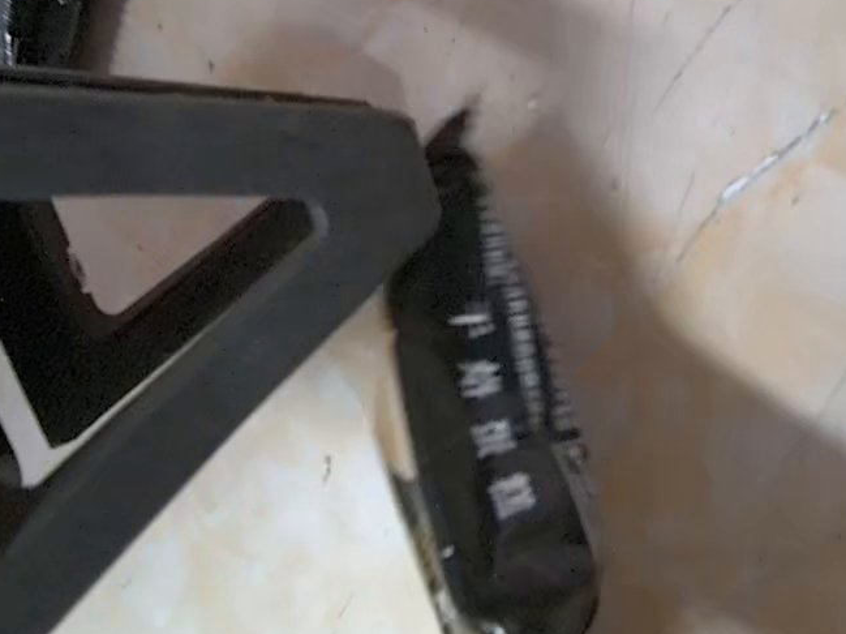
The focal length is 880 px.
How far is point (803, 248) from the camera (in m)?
0.131
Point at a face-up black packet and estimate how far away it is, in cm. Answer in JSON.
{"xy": [497, 487], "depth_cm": 11.7}
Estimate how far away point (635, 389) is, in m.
0.142
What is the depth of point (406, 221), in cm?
11.7
